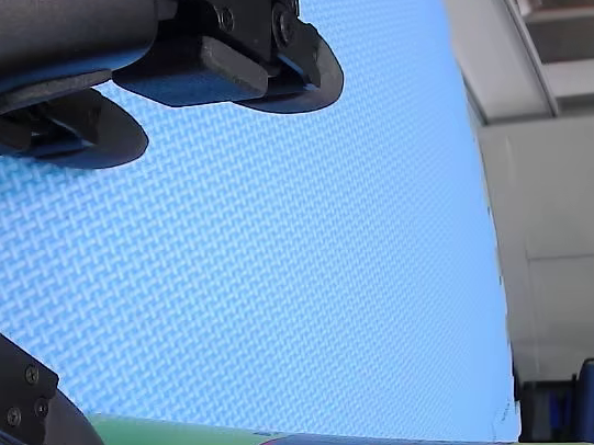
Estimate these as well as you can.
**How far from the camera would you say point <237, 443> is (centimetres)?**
15.0

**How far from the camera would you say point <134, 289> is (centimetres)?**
21.0

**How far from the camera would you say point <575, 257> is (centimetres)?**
242.9

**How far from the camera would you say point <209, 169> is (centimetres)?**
24.7

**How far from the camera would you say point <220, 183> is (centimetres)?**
25.1

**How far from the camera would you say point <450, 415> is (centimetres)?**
43.2

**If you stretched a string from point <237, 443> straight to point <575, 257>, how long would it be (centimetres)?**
249.4

